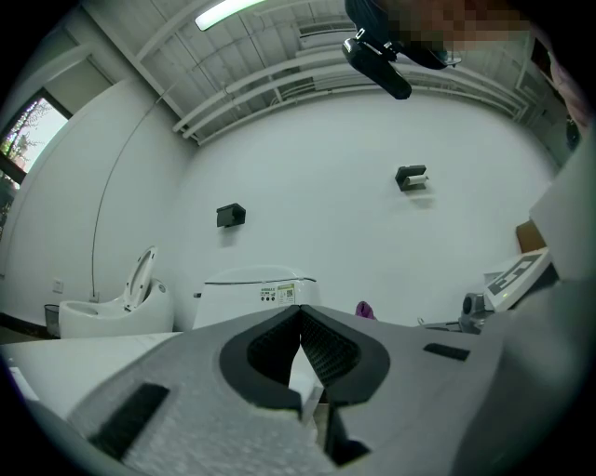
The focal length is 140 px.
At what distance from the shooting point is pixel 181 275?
0.915 metres

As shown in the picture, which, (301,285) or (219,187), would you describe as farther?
(219,187)

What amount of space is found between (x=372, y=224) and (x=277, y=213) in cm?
53.7

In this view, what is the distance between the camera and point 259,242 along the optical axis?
80.5 cm

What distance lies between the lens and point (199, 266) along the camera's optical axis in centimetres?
88.3

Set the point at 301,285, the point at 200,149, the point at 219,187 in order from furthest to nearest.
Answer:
the point at 200,149, the point at 219,187, the point at 301,285

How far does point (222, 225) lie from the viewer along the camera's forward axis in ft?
2.684

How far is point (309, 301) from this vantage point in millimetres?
322

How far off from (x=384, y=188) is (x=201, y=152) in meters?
2.286

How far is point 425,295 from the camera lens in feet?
1.589

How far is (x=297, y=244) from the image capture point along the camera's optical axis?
734mm

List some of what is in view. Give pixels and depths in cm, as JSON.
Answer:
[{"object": "tank", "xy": [261, 298], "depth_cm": 36.0}]

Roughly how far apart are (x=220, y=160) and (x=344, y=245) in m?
1.525

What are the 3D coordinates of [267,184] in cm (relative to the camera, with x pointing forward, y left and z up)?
(94.6, 21.9, 36.9)

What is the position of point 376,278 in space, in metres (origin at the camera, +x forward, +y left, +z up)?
(0.576, -0.353, -0.191)

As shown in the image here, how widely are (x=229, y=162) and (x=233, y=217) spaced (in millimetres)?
797

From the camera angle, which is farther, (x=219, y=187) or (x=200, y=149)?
(x=200, y=149)

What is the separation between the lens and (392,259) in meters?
0.581
